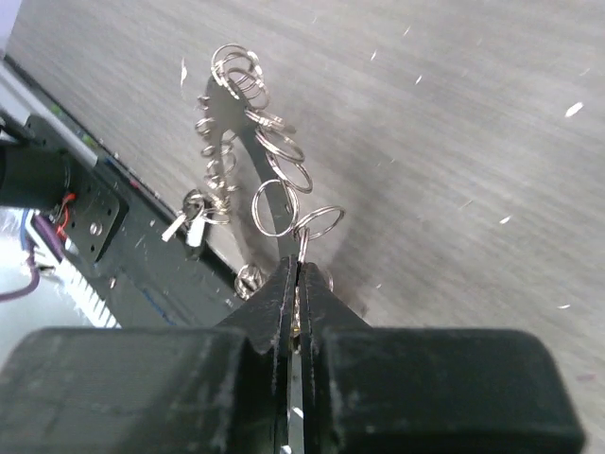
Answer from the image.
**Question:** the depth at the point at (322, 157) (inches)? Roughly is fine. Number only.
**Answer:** 10

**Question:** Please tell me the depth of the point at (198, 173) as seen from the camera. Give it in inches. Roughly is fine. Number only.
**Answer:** 12

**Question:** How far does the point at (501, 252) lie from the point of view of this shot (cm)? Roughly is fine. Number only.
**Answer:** 19

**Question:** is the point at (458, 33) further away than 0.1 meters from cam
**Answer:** Yes

